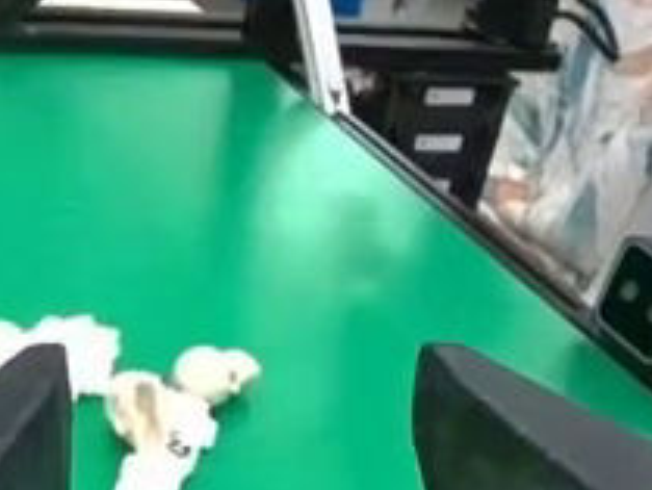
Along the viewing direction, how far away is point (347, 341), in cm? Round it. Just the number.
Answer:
46
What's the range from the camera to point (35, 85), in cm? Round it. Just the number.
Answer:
67
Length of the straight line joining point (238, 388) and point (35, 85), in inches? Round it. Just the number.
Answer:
14
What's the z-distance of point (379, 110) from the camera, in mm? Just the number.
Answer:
907
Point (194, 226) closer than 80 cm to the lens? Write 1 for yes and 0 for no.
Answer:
1
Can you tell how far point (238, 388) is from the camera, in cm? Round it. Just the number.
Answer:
40
